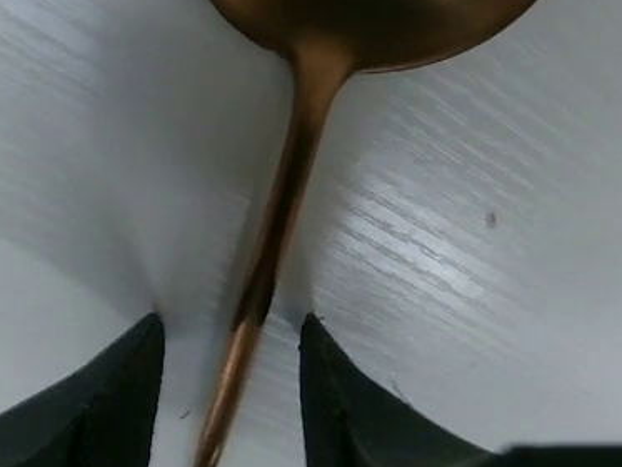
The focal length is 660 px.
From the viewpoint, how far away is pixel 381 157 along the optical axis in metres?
0.12

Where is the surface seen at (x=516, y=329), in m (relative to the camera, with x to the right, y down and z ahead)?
(0.047, 0.022, 0.154)

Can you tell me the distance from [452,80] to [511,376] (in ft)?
0.28

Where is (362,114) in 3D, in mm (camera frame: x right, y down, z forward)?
(9, -21, 115)

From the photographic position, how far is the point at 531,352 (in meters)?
0.16

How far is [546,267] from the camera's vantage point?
142mm

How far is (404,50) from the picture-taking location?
0.10 meters

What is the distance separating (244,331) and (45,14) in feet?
0.25

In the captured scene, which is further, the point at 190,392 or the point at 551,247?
the point at 190,392

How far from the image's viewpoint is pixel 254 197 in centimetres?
12.5

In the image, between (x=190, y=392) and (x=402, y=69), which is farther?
(x=190, y=392)

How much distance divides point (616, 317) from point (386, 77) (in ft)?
0.27

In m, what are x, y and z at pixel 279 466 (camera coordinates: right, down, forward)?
(-0.009, 0.067, 0.187)

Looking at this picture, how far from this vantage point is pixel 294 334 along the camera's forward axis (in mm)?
151

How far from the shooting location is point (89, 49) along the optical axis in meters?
0.10

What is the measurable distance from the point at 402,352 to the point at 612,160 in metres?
0.06

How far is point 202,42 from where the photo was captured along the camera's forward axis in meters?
0.10

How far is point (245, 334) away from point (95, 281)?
35 mm

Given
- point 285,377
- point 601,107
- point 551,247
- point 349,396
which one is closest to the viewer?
point 349,396

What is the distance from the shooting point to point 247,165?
12.1 centimetres

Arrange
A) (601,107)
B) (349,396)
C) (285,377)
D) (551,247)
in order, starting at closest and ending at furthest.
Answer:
1. (349,396)
2. (601,107)
3. (551,247)
4. (285,377)

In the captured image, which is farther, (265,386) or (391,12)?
(265,386)

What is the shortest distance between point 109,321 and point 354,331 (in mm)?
56
